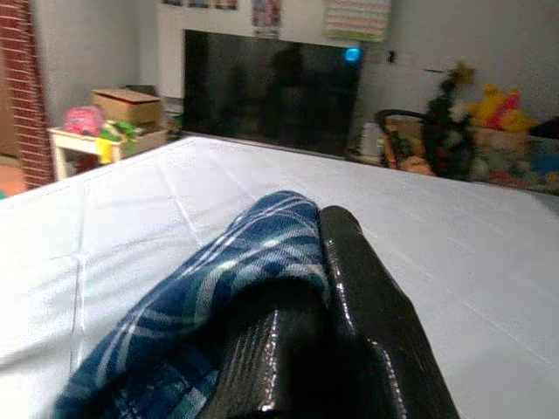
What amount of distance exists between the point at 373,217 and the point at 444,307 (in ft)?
0.649

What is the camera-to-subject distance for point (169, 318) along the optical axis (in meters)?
0.064

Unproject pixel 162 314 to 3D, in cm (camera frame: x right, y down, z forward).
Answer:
(-2.1, 1.9, 6.4)

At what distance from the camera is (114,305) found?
0.890 ft

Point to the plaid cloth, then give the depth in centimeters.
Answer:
(196, 298), 6.3 centimeters

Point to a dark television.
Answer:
(272,86)

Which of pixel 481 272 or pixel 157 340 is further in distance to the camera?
pixel 481 272

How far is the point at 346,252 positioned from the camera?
0.070 meters

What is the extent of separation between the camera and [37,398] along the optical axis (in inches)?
7.69

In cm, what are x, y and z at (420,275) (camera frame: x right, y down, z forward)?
(15.1, 7.2, 37.4)

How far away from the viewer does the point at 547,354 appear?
286 mm

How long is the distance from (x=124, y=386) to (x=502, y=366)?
0.297m

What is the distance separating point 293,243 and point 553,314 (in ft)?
1.286

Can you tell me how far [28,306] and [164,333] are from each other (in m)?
0.256

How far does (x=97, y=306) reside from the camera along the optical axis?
0.874 ft

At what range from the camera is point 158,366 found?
67 millimetres

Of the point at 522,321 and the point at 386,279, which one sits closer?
the point at 386,279

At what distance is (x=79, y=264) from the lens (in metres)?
0.312

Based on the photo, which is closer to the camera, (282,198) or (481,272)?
(282,198)
